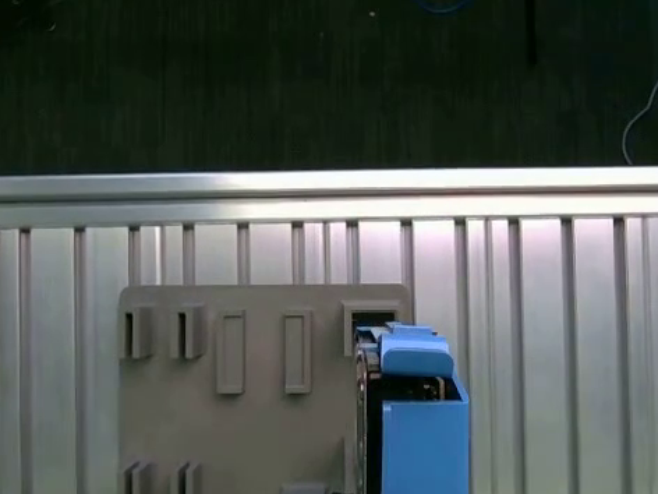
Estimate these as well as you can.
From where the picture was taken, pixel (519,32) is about 123 centimetres away.
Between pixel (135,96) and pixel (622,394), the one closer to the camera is pixel (622,394).
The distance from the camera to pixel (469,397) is 39 centimetres.
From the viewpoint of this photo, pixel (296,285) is 39 centimetres away.
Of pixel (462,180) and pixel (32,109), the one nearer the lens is pixel (462,180).
